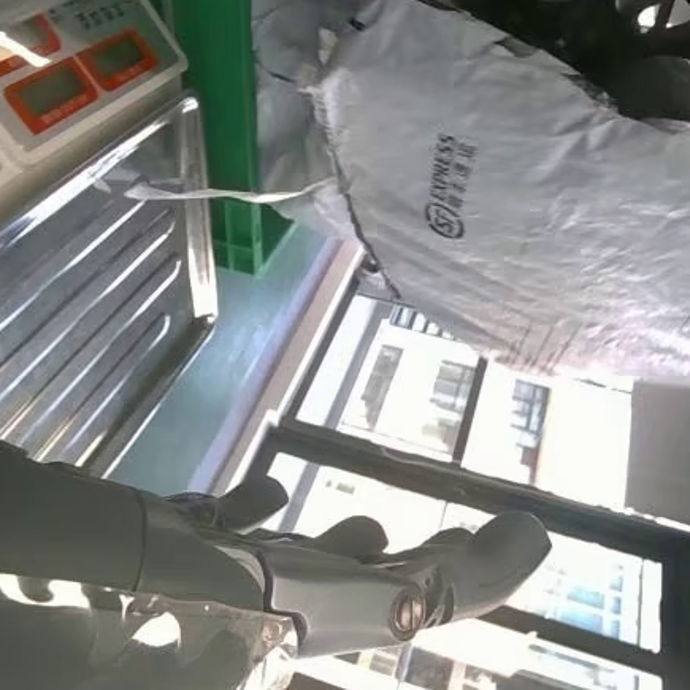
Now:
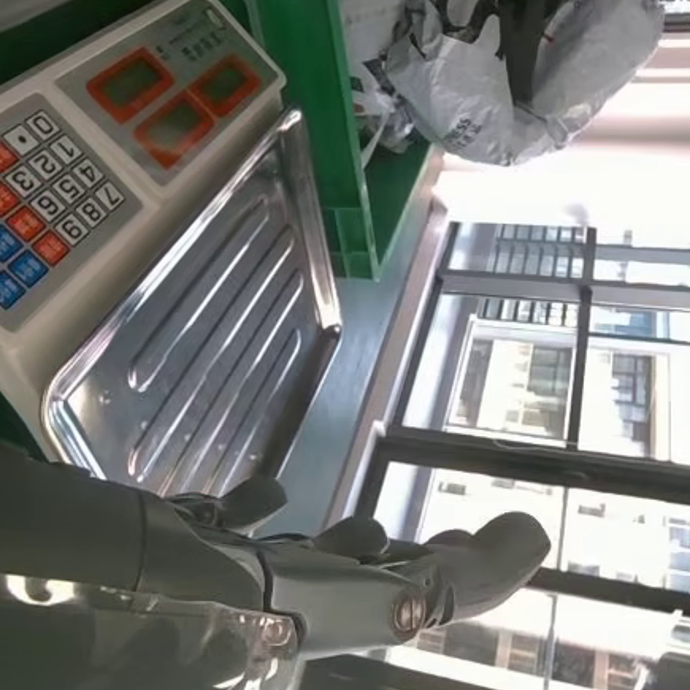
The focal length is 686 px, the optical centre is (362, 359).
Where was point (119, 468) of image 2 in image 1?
out of view
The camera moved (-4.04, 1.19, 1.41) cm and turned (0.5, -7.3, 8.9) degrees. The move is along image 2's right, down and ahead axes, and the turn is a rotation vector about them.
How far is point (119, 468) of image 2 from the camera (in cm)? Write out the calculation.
Match in image 1: out of view, so can't triangulate
Depth by eye ≈ 37.0 cm
